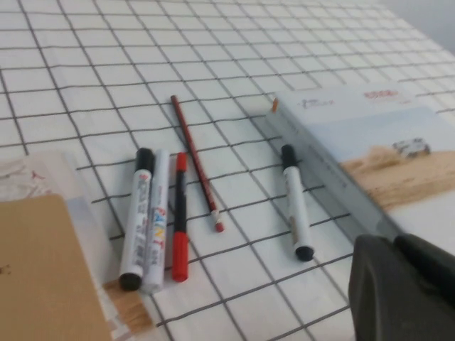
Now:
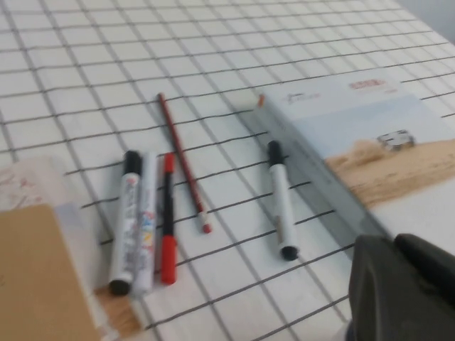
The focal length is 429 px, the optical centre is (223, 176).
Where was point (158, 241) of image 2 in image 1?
[170, 238]
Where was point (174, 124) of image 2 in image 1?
[187, 126]
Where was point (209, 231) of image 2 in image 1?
[222, 229]
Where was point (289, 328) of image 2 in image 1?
[306, 329]
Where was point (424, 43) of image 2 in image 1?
[435, 60]
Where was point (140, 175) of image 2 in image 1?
[152, 172]
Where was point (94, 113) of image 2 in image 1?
[107, 111]
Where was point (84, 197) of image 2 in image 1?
[96, 192]
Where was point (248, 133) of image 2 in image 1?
[261, 137]
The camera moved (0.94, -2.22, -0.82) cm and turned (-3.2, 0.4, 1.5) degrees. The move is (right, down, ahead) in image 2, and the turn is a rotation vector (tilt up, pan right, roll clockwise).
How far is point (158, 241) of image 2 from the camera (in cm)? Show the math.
Match in image 1: (170, 238)
Lens distortion: small
Corrected for the turn = (170, 238) rotated by (3.2, -0.4, -1.5) degrees = (169, 215)
Shift in y = 215 - 241 = -26 px
Pixels from centre = 215 - 176 = 39 px
Depth = (focal length * move down - pixels from centre * move ahead) / shift = (429 * (-2.22) - 39 * (-0.82)) / (-26) = (-952.38 - (-31.98)) / (-26) = -920.4 / (-26) = 35.4 cm
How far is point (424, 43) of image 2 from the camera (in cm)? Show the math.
Match in image 1: (435, 60)
Lens distortion: small
Corrected for the turn = (435, 60) rotated by (3.2, -0.4, -1.5) degrees = (431, 29)
Shift in y = 29 - 43 = -14 px
Pixels from centre = 29 - 176 = -147 px
Depth = (focal length * move down - pixels from centre * move ahead) / shift = (429 * (-2.22) - (-147) * (-0.82)) / (-14) = (-952.38 - 120.54) / (-14) = -1072.92 / (-14) = 76.6 cm
